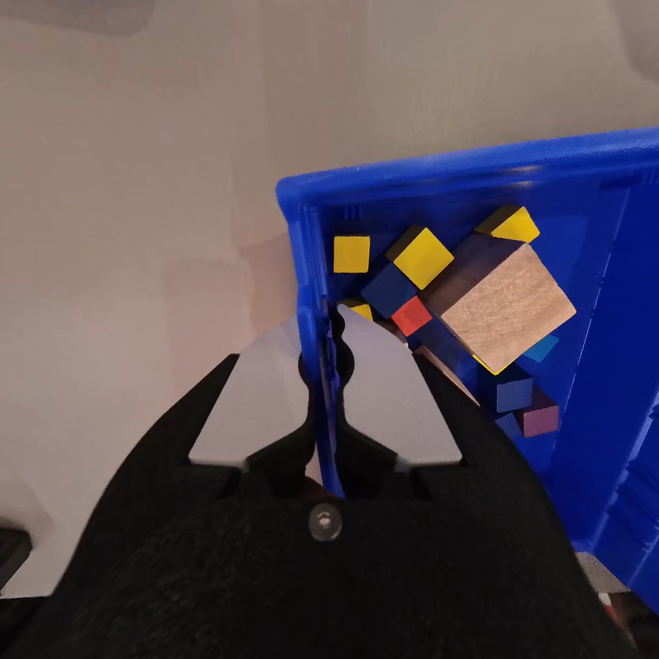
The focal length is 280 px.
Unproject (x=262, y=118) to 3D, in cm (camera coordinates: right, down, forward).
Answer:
(-3.6, -11.3, 14.9)

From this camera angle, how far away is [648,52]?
143 mm

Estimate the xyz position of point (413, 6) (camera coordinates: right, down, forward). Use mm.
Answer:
(40, -156, 133)

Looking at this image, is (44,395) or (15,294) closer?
(15,294)

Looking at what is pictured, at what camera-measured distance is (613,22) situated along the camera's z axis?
0.138 meters

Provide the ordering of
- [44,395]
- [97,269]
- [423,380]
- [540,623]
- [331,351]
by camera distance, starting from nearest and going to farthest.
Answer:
[540,623] → [423,380] → [331,351] → [97,269] → [44,395]

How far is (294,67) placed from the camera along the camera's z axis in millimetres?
141

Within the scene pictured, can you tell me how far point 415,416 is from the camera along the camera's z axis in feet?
0.239

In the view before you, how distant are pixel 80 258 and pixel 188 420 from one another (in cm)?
17.2

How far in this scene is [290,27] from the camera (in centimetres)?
13.5

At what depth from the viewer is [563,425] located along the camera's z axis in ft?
0.758

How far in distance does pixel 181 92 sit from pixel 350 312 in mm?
146

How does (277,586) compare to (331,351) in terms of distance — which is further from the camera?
(331,351)

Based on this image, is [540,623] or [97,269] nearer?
[540,623]

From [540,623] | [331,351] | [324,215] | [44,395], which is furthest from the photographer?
[44,395]

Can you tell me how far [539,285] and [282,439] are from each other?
0.142 m

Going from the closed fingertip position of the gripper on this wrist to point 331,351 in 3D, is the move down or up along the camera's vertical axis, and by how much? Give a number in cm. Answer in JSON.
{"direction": "down", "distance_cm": 2.0}

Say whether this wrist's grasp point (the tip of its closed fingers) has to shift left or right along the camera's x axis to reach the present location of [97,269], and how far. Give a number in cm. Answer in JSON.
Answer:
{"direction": "left", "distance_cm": 14.7}

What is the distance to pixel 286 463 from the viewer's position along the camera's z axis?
0.070 meters

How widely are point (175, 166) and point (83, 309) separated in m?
0.116

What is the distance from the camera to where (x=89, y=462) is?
241mm

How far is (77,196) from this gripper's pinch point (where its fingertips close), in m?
0.161

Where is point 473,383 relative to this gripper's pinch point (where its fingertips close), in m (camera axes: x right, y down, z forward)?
(0.113, 0.051, 0.071)

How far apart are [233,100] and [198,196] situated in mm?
53

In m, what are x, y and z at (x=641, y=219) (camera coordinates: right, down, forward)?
(0.183, -0.064, 0.162)

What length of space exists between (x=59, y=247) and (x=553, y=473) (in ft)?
1.356

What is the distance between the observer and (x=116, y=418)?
223mm
